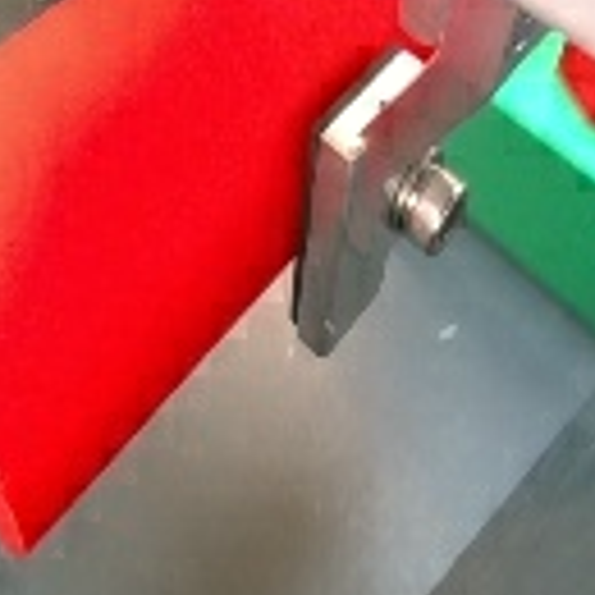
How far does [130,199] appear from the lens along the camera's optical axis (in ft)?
0.319

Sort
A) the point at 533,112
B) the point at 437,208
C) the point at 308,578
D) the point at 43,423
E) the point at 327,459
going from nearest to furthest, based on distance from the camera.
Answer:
the point at 43,423 → the point at 437,208 → the point at 308,578 → the point at 327,459 → the point at 533,112

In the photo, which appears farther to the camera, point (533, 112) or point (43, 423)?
point (533, 112)

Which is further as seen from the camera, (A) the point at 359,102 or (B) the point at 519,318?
(B) the point at 519,318

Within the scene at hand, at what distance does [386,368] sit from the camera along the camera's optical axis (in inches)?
11.50

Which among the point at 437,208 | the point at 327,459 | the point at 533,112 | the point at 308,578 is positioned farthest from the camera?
the point at 533,112

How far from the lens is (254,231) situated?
112 millimetres

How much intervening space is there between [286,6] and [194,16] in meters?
0.016

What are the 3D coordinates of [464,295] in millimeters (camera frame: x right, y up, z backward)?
(69, 0, -314)

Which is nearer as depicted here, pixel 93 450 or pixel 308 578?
pixel 93 450

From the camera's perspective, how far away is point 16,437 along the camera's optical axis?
8.8 cm

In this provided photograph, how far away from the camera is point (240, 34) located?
0.365 feet

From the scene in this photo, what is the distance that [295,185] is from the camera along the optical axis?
0.117 meters

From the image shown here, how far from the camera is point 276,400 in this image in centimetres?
28.0

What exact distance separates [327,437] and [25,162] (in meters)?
0.195

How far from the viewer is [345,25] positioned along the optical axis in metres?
0.121

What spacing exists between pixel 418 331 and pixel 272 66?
0.201 meters

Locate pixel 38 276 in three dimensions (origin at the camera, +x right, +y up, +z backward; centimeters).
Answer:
(-3.4, 0.2, -9.0)

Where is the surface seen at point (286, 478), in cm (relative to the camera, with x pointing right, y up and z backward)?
(-0.5, -5.0, -26.5)

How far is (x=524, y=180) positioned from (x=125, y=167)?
236 mm

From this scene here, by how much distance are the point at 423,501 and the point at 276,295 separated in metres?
0.088

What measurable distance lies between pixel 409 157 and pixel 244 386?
6.92 inches

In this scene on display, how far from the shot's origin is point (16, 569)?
0.237 metres
